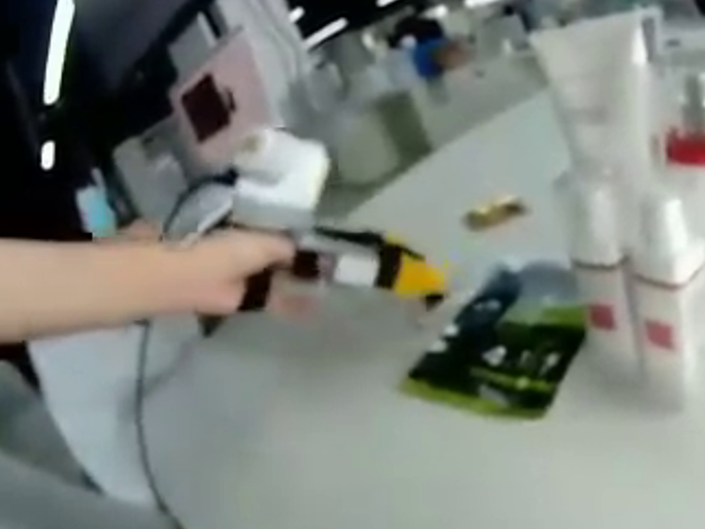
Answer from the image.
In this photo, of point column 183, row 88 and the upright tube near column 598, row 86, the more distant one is point column 183, row 88.
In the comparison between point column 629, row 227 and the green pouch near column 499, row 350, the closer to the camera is point column 629, row 227.
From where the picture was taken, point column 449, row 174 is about 71.6 cm away.
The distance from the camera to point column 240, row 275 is 35.3 cm.
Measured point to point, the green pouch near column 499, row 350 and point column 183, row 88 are 85.3 cm apart.
